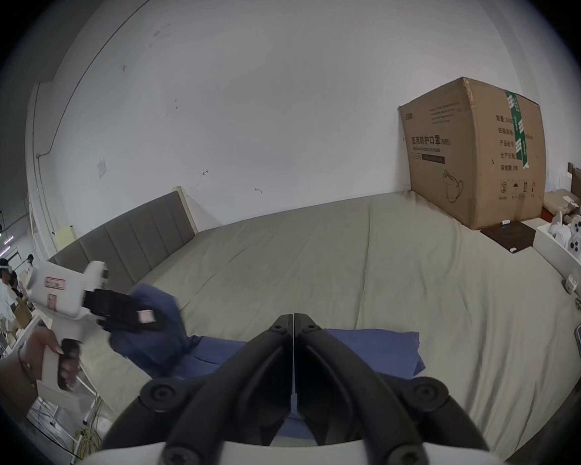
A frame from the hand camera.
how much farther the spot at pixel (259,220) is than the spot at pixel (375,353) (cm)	89.3
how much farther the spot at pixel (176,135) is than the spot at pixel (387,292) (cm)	72.2
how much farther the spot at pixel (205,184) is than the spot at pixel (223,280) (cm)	61.8
